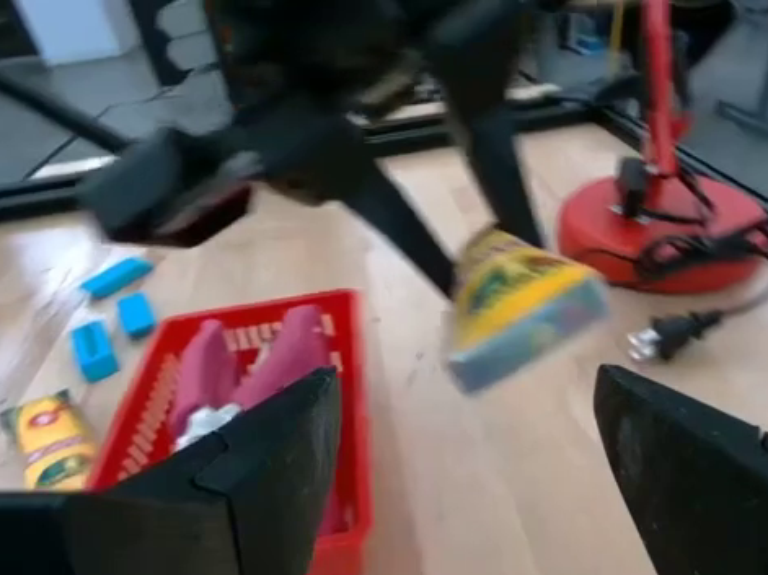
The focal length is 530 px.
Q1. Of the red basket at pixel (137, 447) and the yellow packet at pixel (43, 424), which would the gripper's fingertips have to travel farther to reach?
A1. the yellow packet

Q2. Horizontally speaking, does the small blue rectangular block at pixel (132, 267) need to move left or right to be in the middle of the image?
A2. right

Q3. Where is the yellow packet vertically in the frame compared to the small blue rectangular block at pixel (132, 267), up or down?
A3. down

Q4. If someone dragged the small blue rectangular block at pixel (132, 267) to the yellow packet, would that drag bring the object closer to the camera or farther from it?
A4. closer

